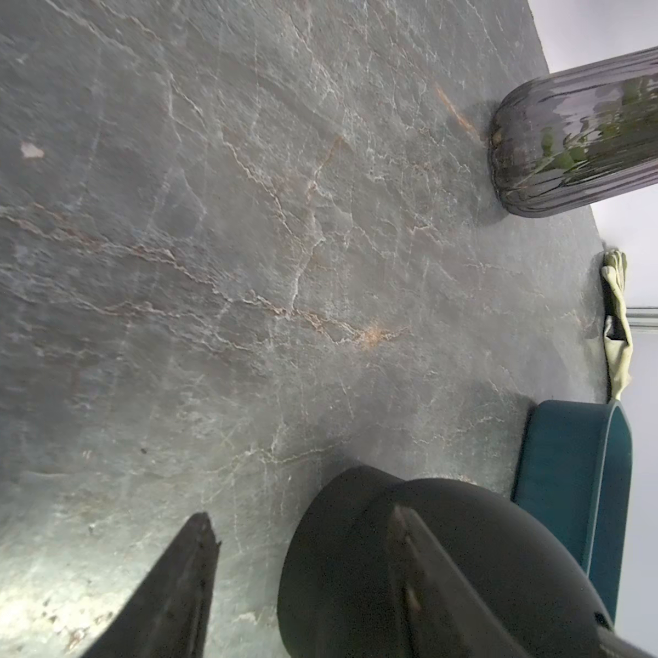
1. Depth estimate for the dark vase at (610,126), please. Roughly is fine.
26 cm
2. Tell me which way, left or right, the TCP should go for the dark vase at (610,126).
right
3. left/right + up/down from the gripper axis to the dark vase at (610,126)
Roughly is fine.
right: 22 cm; up: 9 cm
